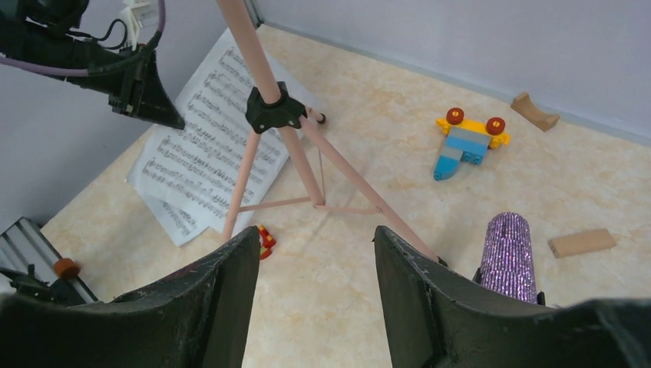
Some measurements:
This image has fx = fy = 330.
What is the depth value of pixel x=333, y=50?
78.1 cm
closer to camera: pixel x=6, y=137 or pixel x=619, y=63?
pixel x=619, y=63
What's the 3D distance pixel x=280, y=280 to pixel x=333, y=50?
54.4 cm
